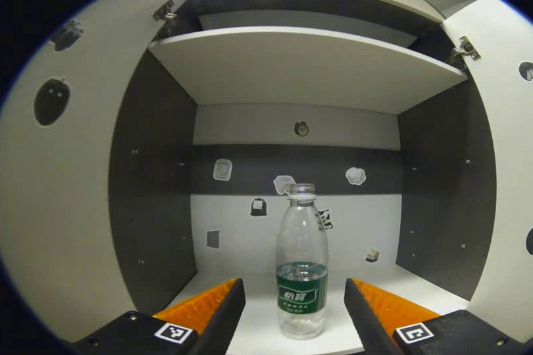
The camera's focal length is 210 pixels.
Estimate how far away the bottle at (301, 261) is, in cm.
23.4
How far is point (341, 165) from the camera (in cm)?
45.4
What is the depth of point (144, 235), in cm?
22.2
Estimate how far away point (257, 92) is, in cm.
38.1
